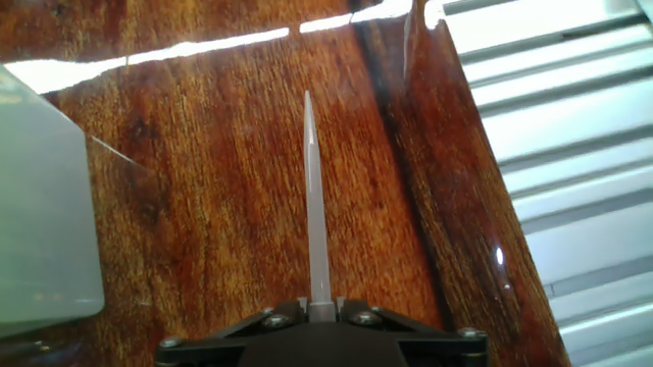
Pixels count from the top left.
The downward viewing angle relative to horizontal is 75 deg.
